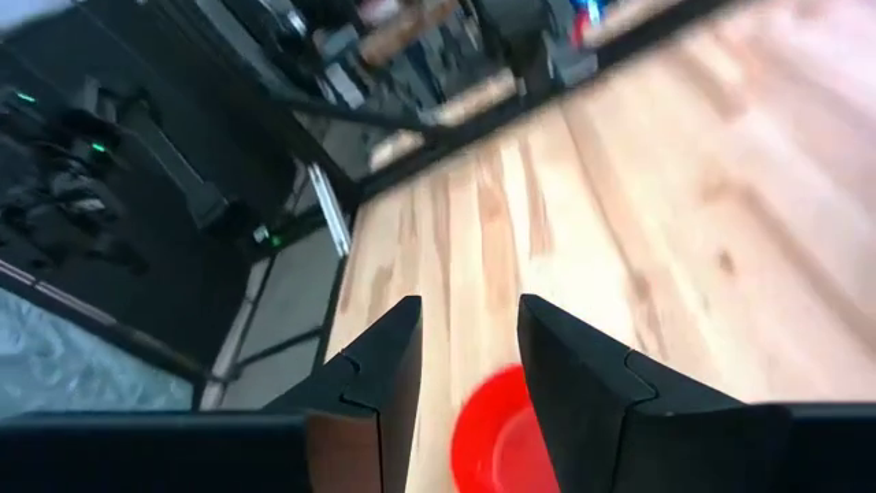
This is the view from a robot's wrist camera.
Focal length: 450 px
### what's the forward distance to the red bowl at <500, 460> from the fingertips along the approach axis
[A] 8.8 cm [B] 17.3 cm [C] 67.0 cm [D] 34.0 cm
[B] 17.3 cm

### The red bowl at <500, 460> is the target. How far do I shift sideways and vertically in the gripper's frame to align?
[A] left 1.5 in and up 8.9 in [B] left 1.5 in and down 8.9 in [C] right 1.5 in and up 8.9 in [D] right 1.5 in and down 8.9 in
[D] right 1.5 in and down 8.9 in

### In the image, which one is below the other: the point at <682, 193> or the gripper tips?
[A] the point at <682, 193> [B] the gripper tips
[B] the gripper tips

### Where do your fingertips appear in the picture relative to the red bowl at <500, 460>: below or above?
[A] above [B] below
[A] above

